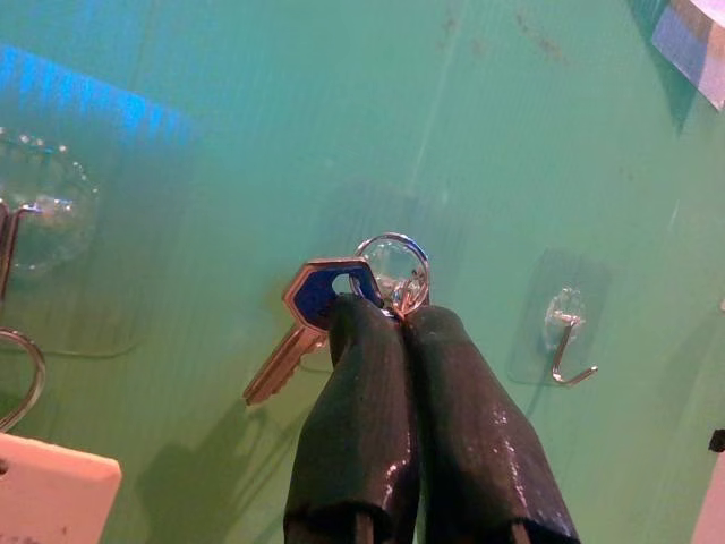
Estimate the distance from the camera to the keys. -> around 11.6 cm
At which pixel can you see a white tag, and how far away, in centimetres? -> <51, 499>, 8.9 cm
